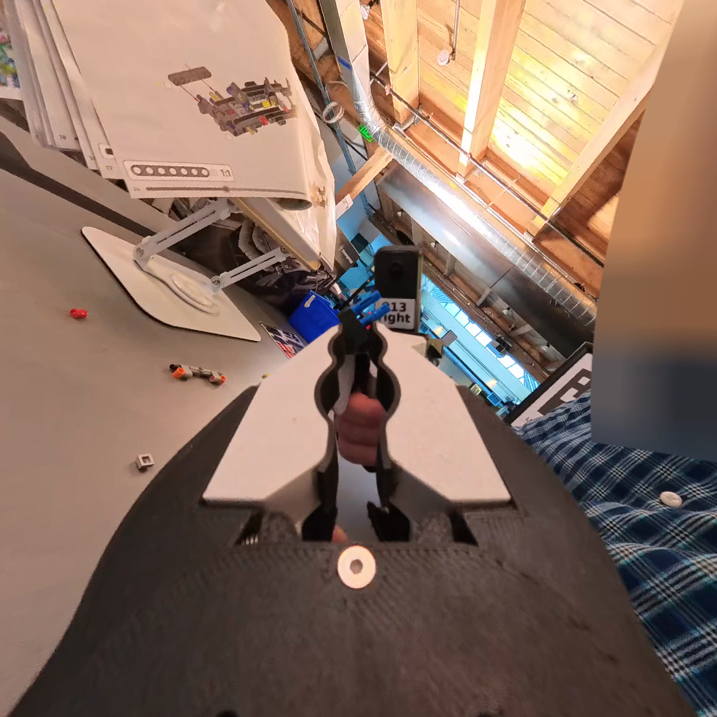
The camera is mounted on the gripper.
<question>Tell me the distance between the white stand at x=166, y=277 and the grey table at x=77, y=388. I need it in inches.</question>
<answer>roughly 10.2 inches</answer>
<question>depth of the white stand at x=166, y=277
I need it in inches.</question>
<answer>roughly 16.0 inches</answer>
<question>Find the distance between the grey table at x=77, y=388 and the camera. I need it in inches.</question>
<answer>roughly 7.7 inches</answer>
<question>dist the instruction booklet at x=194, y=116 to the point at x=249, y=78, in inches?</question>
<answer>roughly 3.1 inches</answer>
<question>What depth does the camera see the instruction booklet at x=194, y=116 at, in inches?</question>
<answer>roughly 9.7 inches</answer>
